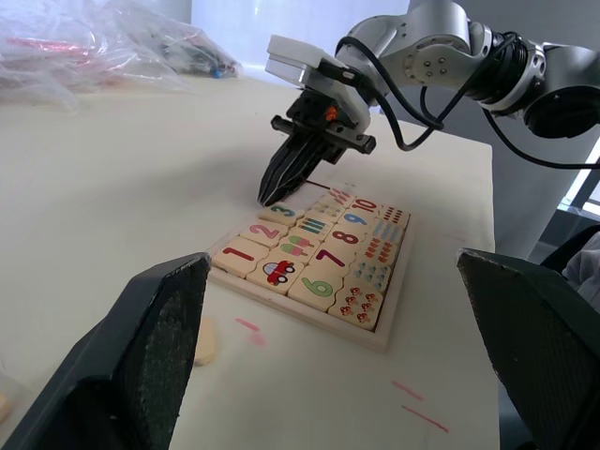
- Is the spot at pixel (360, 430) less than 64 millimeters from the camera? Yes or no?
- No
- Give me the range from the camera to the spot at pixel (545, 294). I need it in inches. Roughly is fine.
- About 3 inches
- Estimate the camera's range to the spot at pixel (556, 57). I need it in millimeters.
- About 321 millimeters
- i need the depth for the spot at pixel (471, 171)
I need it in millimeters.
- About 547 millimeters
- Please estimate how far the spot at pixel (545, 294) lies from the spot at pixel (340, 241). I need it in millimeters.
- About 218 millimeters
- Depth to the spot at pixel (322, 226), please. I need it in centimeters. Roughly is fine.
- About 30 centimeters
